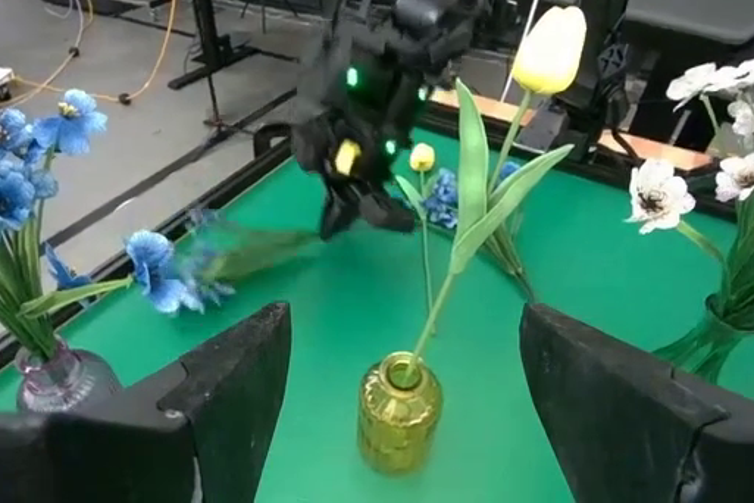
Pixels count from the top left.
<question>Tell me how far it is between the purple vase seen at x=68, y=383 and the yellow vase seen at x=400, y=397.</question>
<answer>22.3 centimetres.</answer>
<question>How far should the jaws open to grab the yellow vase seen at x=400, y=397?</question>
<answer>5.7 centimetres.</answer>
<question>Report the depth value at the purple vase seen at x=68, y=383.</question>
<answer>31.3 centimetres.</answer>
